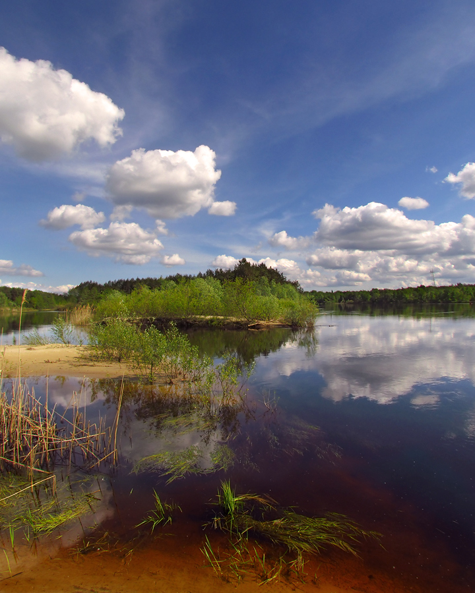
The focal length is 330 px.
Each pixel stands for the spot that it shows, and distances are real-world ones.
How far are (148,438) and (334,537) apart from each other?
18.3 ft

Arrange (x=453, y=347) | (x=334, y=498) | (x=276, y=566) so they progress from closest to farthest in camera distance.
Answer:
1. (x=276, y=566)
2. (x=334, y=498)
3. (x=453, y=347)

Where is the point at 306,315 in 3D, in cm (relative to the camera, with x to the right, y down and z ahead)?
(837, 228, 3966)

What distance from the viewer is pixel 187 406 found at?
1171 centimetres

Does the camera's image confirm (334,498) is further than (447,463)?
No

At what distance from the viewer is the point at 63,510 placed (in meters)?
5.97

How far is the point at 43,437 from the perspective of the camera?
757 centimetres

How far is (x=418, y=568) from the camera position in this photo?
192 inches

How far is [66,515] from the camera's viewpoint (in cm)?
580

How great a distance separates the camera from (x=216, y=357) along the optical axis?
2170 centimetres

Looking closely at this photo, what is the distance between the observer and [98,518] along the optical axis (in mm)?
5805

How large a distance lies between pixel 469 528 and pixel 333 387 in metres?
8.57

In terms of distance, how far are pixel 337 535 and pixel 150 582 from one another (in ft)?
9.94

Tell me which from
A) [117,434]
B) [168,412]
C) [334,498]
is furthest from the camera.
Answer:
[168,412]

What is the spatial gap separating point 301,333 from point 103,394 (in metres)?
25.6

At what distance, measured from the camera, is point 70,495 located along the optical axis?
21.1ft

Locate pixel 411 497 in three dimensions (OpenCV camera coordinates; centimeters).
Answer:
(351, 405, 659)

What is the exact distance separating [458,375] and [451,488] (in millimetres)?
10637

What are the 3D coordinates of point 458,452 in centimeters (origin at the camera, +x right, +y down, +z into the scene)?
(568, 402, 838)

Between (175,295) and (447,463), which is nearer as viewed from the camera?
(447,463)

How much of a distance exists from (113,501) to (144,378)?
355 inches

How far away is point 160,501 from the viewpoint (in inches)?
247
